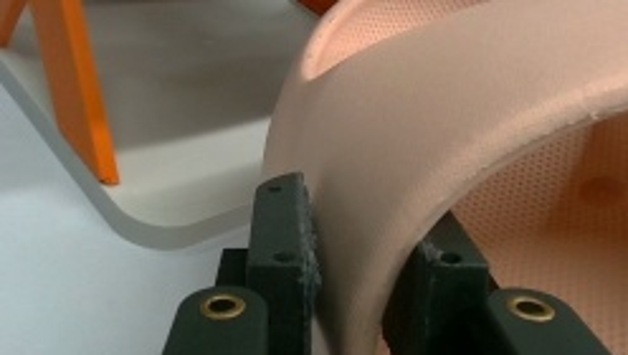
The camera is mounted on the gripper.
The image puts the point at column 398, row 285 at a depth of 8.3 centimetres.
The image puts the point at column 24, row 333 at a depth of 16.1 centimetres.
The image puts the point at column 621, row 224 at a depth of 18.3 centimetres.
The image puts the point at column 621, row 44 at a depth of 8.4 centimetres.
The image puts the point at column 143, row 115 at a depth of 25.2 centimetres.
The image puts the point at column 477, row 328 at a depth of 7.3 centimetres.
